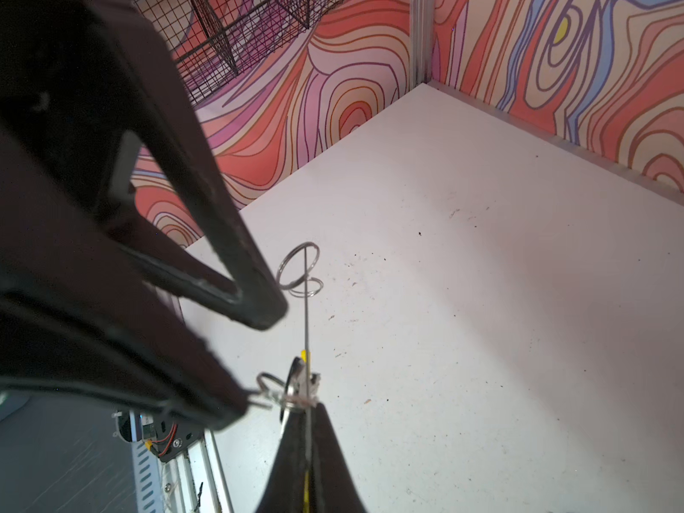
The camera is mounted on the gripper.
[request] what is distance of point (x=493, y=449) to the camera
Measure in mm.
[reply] around 349 mm
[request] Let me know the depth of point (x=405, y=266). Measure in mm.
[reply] around 481 mm
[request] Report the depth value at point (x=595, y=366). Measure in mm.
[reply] around 375 mm
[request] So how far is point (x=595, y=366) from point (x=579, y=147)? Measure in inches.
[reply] around 14.1 in
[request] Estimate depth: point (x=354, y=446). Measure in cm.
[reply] around 36.9 cm
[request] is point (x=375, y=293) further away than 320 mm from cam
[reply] yes
